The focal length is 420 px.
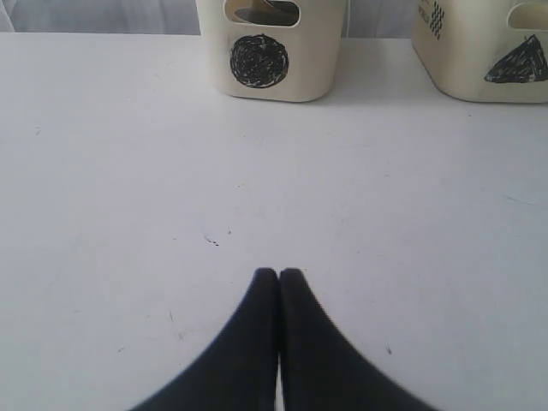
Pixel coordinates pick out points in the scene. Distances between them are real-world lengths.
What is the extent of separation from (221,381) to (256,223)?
27.8 cm

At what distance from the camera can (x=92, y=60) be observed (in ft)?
1.95

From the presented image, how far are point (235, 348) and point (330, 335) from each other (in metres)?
0.02

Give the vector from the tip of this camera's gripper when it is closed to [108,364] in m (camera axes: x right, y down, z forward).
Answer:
(-0.098, 0.072, 0.129)

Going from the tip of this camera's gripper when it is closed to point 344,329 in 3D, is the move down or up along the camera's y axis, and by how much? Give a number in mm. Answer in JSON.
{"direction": "down", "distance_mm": 59}

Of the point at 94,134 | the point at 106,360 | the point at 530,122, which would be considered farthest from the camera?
the point at 530,122

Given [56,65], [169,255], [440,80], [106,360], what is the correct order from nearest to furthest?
[106,360] < [169,255] < [440,80] < [56,65]

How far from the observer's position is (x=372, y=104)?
0.51m

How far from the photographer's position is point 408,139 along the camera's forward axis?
452mm

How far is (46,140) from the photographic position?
436mm

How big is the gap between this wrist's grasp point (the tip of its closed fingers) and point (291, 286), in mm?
16

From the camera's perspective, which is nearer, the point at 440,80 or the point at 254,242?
the point at 254,242

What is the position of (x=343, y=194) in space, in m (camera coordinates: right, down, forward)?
(0.064, 0.007, 0.377)

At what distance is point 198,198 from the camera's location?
0.37 metres

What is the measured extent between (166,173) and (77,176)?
80 millimetres

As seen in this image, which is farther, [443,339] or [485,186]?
[485,186]

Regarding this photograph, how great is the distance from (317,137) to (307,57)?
3.49 inches

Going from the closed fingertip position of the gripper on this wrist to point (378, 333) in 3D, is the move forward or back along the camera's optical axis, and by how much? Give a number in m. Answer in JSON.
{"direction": "forward", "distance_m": 0.148}

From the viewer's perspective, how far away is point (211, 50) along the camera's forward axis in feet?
1.54

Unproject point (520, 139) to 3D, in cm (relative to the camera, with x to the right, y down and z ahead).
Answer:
(26.5, -5.1, 45.6)

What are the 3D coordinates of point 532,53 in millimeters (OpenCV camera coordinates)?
(265, -136, 435)

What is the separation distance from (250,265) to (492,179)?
0.820 feet

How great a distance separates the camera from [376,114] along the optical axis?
1.616 feet

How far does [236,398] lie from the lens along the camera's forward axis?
0.200 ft

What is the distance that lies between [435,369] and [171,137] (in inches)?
12.74

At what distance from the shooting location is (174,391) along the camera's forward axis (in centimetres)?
6.3
